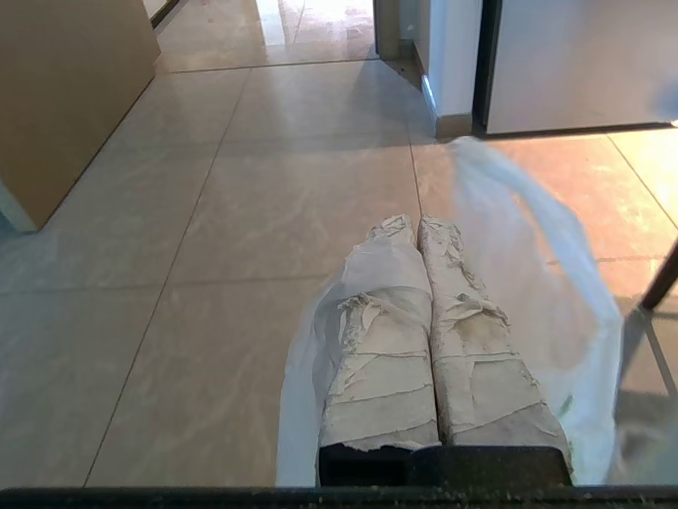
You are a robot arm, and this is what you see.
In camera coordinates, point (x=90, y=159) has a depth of 1.50 meters.
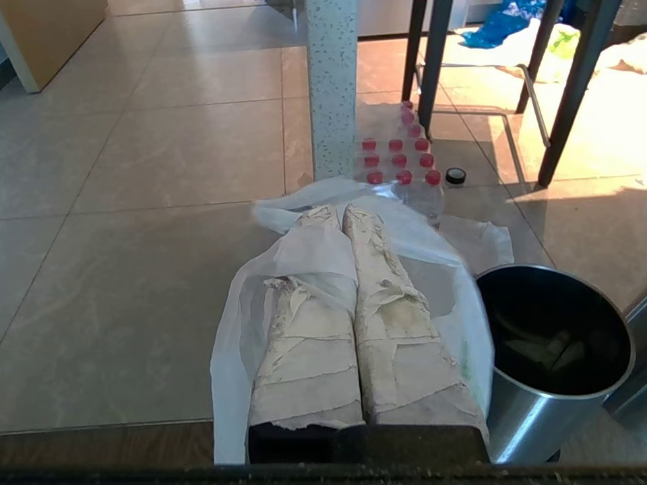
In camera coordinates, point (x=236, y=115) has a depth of 1.58 meters.
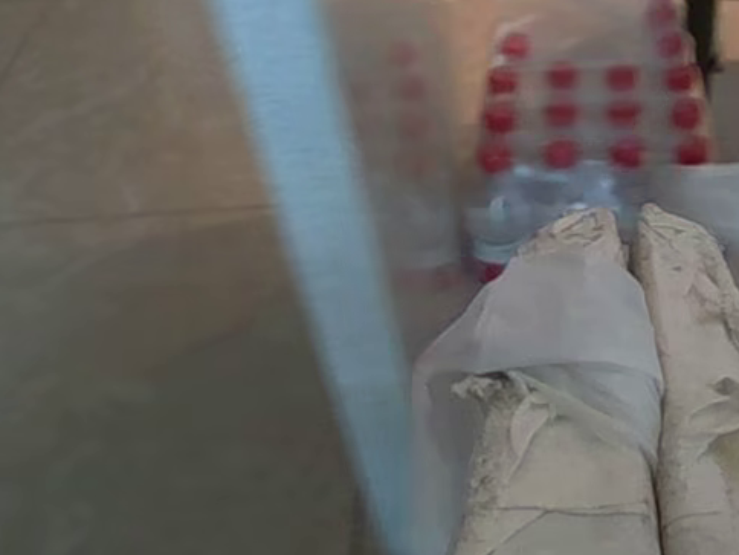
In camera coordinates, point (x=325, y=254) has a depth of 0.49 meters.
